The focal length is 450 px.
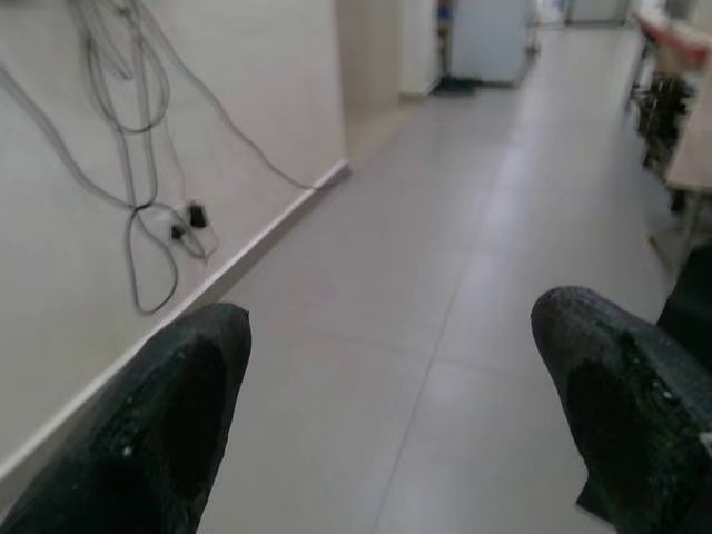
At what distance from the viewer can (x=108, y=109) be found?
86.9 cm

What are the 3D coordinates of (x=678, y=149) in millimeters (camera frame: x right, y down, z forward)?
(553, -196, 784)

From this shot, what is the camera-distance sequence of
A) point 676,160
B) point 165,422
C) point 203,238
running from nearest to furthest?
1. point 165,422
2. point 676,160
3. point 203,238

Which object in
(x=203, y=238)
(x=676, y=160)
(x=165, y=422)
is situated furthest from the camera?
(x=203, y=238)

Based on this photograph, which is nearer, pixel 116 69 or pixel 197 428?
pixel 197 428

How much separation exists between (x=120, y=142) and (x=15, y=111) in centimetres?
19.9

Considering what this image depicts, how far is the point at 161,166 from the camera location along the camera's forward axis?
1.019 m

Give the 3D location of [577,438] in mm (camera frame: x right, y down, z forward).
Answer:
(41, 33, 85)

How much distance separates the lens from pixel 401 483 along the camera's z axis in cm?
82.1

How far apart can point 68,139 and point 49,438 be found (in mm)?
576

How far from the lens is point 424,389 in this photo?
0.963m

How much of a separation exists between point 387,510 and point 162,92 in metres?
0.957

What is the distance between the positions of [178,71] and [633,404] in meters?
1.139

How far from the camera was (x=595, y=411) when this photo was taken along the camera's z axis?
3.00 inches

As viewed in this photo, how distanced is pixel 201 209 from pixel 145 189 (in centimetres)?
18.1

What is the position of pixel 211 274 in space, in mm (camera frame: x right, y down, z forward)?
(-410, 32, 1251)

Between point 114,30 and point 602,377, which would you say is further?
point 114,30

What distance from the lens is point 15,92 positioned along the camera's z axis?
2.353 ft

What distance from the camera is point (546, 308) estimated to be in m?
0.096

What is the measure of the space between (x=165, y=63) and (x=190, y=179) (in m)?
0.265

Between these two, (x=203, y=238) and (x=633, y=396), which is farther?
(x=203, y=238)

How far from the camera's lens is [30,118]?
29.30 inches

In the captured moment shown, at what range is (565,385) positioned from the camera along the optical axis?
8.7 cm
